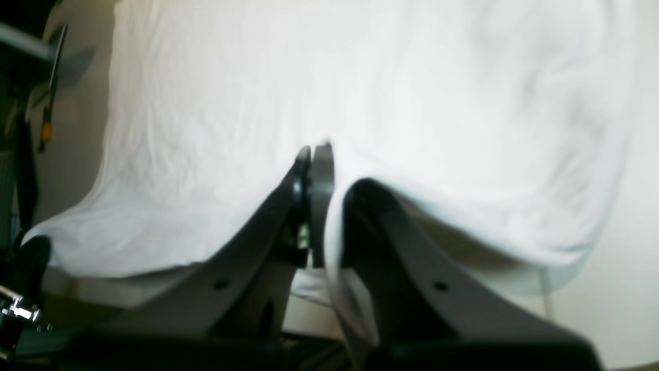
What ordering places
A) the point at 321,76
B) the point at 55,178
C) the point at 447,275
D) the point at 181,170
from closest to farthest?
the point at 447,275 → the point at 321,76 → the point at 181,170 → the point at 55,178

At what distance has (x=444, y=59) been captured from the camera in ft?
0.691

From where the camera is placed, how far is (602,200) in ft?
0.505

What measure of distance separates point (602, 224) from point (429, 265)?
0.511ft

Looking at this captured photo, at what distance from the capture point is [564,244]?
0.157 m

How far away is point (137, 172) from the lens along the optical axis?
44.0 cm

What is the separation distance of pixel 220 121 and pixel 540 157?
1.057 ft

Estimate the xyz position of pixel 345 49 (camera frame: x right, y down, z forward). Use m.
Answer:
(0.015, -0.125, 0.259)

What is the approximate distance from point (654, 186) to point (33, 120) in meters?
1.372

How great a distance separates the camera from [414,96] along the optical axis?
220mm

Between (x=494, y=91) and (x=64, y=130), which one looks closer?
(x=494, y=91)

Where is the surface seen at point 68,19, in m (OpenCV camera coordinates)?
(-0.772, -0.493, 0.819)

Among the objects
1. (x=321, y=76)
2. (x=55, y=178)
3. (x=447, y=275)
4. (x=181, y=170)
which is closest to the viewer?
(x=447, y=275)

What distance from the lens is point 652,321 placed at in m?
0.139

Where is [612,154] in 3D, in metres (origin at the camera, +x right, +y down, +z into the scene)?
(0.156, -0.017, 0.154)

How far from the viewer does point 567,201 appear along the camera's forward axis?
161 millimetres

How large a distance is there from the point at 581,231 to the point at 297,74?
10.16 inches

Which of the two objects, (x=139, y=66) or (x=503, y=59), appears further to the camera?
(x=139, y=66)

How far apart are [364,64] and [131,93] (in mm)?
469

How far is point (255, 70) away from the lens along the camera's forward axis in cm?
32.7

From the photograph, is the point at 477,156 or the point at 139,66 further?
the point at 139,66

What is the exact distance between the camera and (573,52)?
169 mm

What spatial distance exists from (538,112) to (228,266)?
0.201 meters
